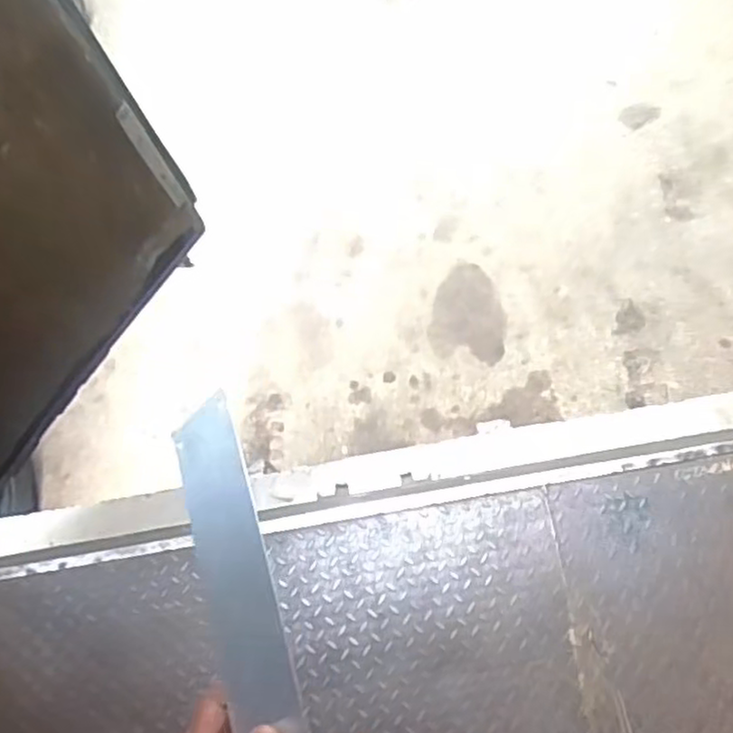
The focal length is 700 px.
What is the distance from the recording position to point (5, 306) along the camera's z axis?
1.311 meters

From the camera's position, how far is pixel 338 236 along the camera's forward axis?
261.6 cm

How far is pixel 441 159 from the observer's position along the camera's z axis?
263.6 centimetres

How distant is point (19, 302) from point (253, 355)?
115.5 cm

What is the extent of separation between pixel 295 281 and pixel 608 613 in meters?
1.698

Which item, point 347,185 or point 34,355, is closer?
point 34,355

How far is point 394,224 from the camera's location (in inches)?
102.64

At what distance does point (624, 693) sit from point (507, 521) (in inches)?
14.61

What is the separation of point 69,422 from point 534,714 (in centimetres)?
179.6

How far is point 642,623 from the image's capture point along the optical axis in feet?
3.802

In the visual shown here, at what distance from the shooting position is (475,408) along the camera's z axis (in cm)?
229.0

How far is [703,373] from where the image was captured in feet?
7.198

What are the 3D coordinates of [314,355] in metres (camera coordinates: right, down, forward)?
(-0.162, -0.028, 2.435)

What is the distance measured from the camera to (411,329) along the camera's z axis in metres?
2.448

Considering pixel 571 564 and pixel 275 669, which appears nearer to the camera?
pixel 275 669

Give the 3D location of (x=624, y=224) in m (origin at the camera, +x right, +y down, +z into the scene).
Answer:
(0.908, -0.494, 2.394)

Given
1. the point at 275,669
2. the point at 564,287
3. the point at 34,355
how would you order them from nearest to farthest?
the point at 275,669 < the point at 34,355 < the point at 564,287

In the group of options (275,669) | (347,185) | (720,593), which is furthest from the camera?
(347,185)

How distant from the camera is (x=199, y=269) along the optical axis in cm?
253.8

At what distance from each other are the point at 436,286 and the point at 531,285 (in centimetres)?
33.4

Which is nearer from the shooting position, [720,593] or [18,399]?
[720,593]

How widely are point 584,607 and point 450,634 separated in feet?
0.823

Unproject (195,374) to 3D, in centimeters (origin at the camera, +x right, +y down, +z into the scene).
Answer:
(-55.0, 3.8, 244.7)
